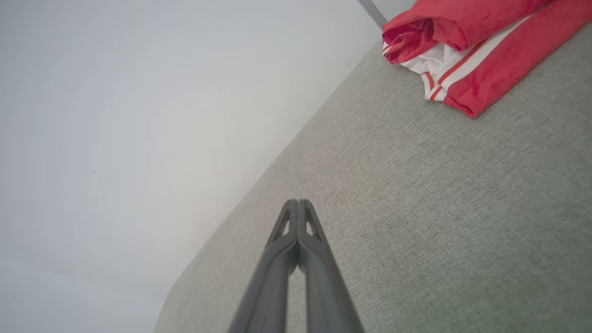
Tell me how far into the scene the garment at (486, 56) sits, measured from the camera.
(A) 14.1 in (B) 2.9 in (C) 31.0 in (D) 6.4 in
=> (D)
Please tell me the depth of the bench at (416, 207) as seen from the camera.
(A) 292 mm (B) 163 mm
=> (B)
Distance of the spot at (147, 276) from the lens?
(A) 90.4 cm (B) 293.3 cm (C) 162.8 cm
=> (A)
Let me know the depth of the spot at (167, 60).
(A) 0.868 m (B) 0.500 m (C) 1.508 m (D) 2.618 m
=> (B)
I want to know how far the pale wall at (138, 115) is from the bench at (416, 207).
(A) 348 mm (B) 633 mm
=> (B)
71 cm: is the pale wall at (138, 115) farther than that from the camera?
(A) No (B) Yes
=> (A)
